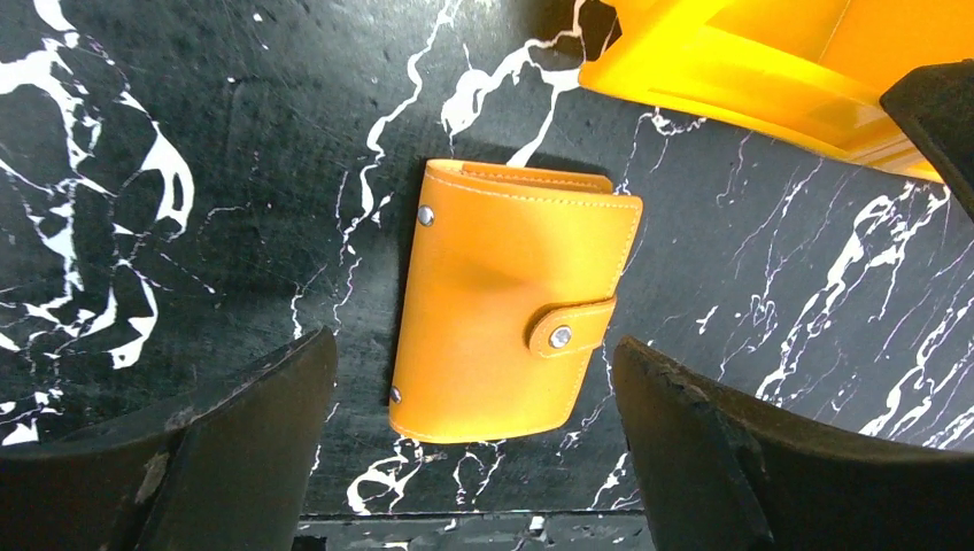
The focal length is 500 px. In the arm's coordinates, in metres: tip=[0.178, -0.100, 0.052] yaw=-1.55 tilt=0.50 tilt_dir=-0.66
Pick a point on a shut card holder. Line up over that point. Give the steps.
Shut card holder: at (507, 299)
Spot straight below the gripper: (454, 311)
Gap right in the image ~ 0.017 m
Gap up in the image ~ 0.003 m
Image right, in the arm's axes = (cos(yaw), sin(yaw)) = (cos(-1.55), sin(-1.55)) = (0.021, -1.000)
Image up, in the arm's axes = (-sin(yaw), cos(yaw)) = (1.000, 0.021)
Move = gap right * image right + gap up * image up = 0.017 * (0.021, -1.000) + 0.003 * (1.000, 0.021) = (0.003, -0.017) m
Target = tip + move = (0.178, -0.100) + (0.003, -0.017) = (0.181, -0.117) m
Length of the move = sqrt(0.003**2 + (-0.017)**2) = 0.017 m
Lined up before moving (within 0.02 m)? 0.017 < 0.02, so yes
